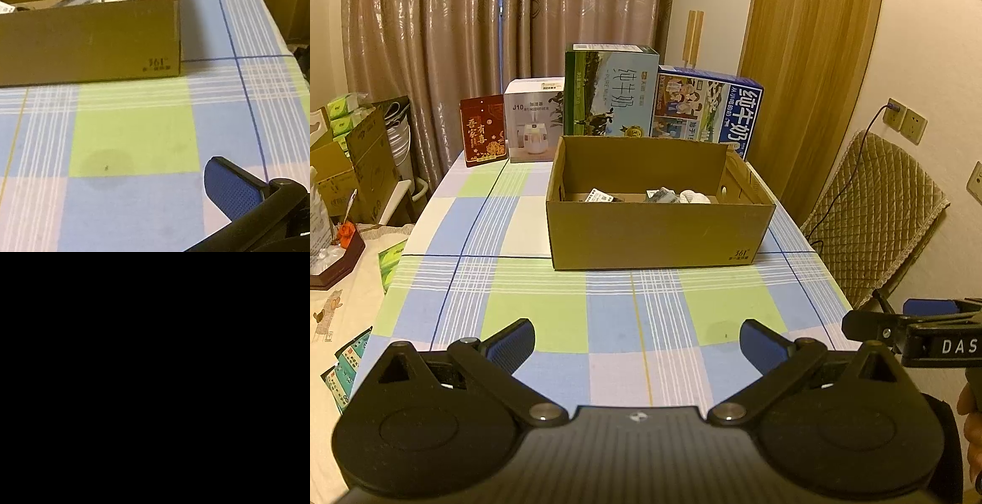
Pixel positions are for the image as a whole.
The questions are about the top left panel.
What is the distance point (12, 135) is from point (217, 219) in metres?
0.272

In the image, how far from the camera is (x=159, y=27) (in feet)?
1.356

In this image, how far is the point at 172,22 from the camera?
40.9 centimetres

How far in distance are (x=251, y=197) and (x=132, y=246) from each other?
0.272 m

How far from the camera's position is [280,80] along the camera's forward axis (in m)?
0.477

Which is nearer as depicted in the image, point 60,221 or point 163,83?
point 60,221

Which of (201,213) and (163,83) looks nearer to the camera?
(201,213)

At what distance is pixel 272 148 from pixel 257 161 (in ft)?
0.088

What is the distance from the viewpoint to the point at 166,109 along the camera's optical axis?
45.6 cm

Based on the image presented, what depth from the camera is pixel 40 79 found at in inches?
18.71

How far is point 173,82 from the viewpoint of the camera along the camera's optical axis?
48.2cm

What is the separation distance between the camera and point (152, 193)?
15.24 inches

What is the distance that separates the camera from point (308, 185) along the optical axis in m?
0.381

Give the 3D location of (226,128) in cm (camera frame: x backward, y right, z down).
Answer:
(-43.5, 8.8, 0.4)

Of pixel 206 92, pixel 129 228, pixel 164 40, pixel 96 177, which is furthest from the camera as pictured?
pixel 206 92

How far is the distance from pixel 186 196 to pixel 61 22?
0.796ft

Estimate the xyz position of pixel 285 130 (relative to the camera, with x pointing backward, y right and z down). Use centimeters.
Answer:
(-42.9, 16.4, 0.9)

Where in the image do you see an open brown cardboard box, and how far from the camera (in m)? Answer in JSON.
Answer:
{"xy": [60, 44], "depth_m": 0.421}
